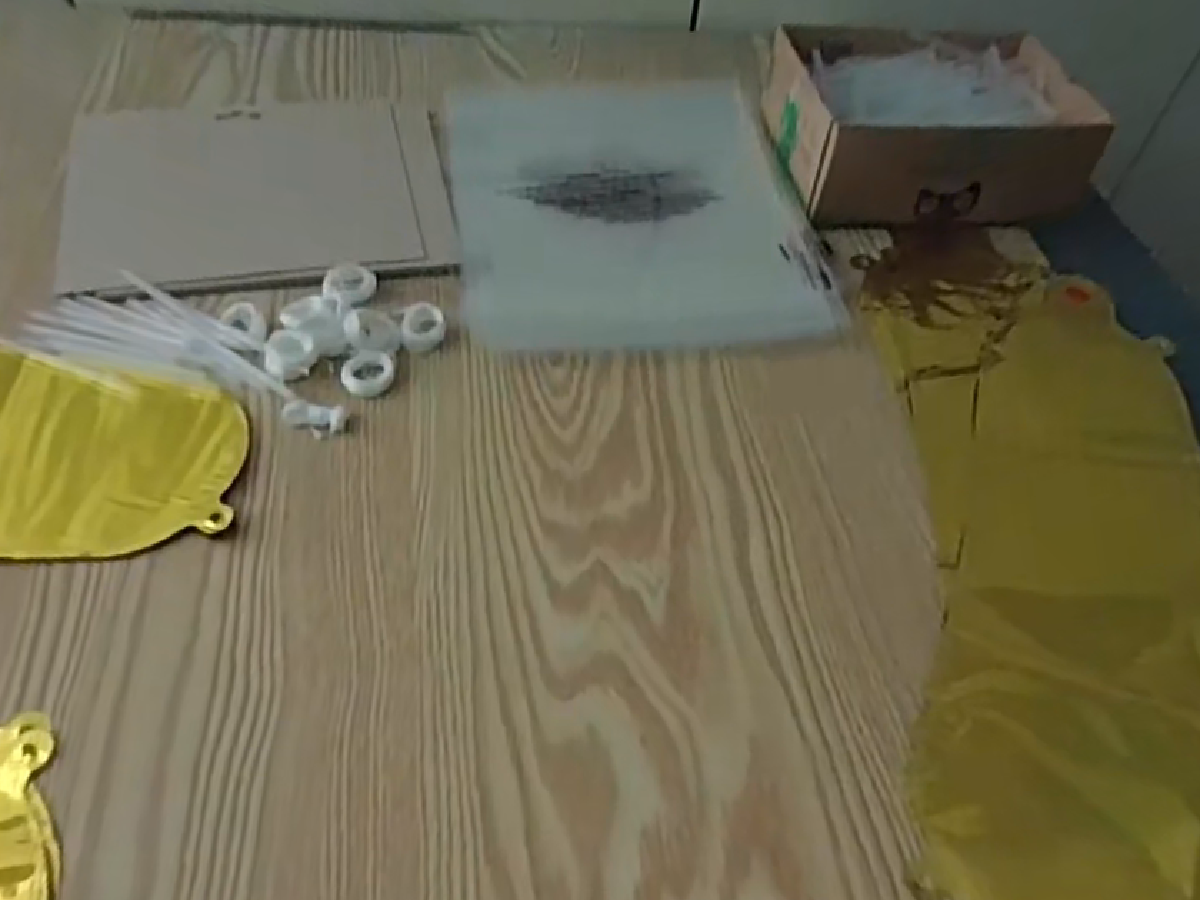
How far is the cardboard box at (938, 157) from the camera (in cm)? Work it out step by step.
Edges: (766, 125), (1113, 125)
Actual span ≈ 22.5 cm
Apparent span = 1113 − 766 = 347 px
Focal length ≈ 930 px
Distance = focal length × actual span ÷ apparent span = 930 × 22.5 ÷ 347 = 60.3 cm
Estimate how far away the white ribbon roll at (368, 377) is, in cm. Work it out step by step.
Edges: (340, 374), (395, 374)
Actual span ≈ 2.8 cm
Apparent span = 395 − 340 = 55 px
Distance = focal length × actual span ÷ apparent span = 930 × 2.8 ÷ 55 = 47.3 cm
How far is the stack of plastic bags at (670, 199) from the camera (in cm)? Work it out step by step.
Edges: (456, 225), (811, 227)
Actual span ≈ 22.2 cm
Apparent span = √((811 − 456)² + (227 − 225)²) = 355 px
Distance = focal length × actual span ÷ apparent span = 930 × 22.2 ÷ 355 = 58.2 cm
